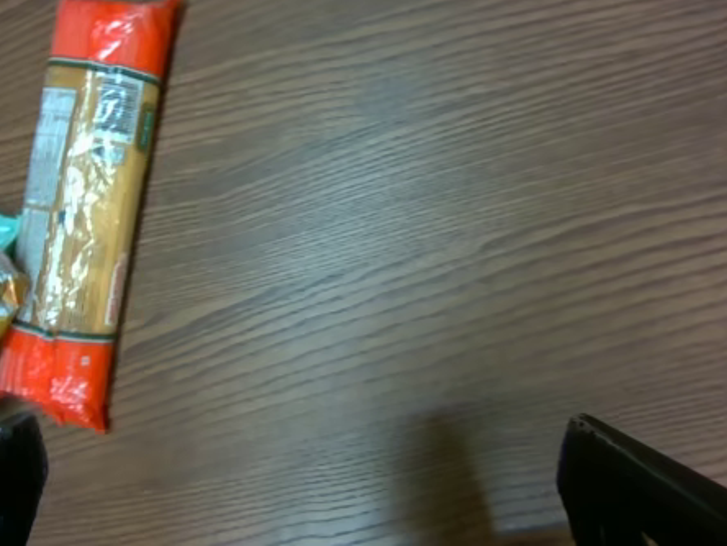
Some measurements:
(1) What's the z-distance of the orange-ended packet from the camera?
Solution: Approximately 35.2 centimeters.
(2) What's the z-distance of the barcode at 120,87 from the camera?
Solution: Approximately 35.3 centimeters.
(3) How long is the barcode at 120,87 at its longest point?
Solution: 4.2 centimeters or so.
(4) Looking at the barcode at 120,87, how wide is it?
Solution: Roughly 2.7 centimeters.
